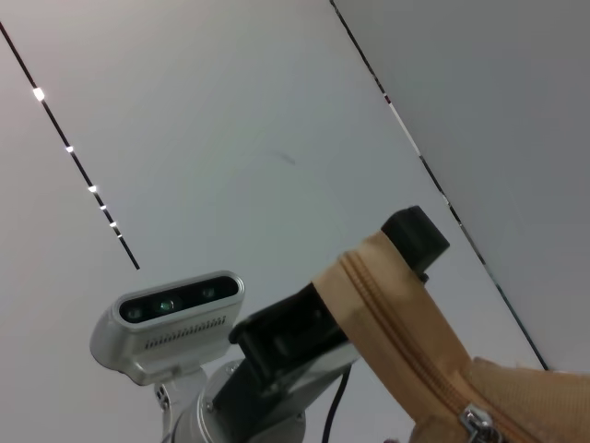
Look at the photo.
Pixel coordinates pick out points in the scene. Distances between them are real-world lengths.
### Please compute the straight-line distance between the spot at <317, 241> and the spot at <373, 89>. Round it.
approx 23 cm

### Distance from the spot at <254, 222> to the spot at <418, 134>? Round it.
About 26 cm, straight-line.

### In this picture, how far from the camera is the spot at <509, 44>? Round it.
Roughly 61 cm from the viewpoint.

